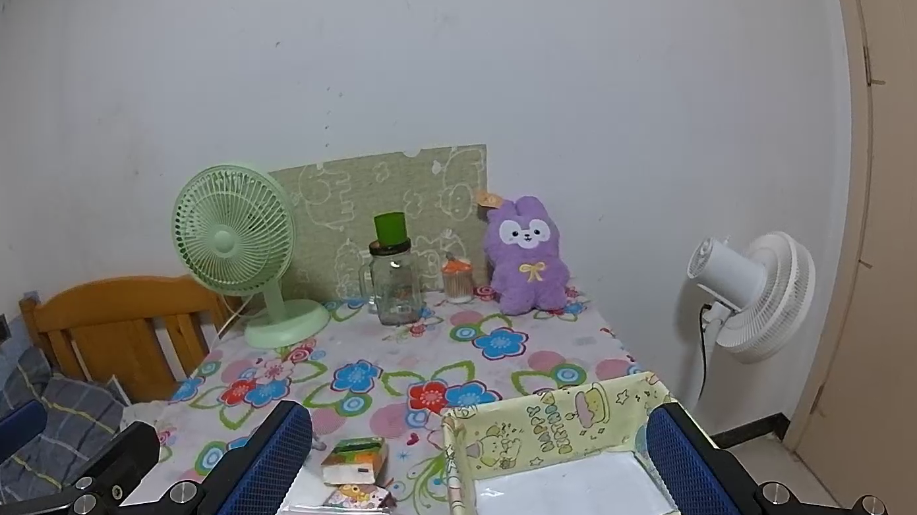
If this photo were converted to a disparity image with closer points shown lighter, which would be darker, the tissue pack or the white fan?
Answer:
the white fan
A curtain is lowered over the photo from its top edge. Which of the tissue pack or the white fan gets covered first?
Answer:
the white fan
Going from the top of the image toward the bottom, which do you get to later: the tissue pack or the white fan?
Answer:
the tissue pack
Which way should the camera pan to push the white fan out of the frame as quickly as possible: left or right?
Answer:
left
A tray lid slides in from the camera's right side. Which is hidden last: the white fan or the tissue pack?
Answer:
the tissue pack
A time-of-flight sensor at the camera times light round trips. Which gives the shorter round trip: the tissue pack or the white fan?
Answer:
the tissue pack
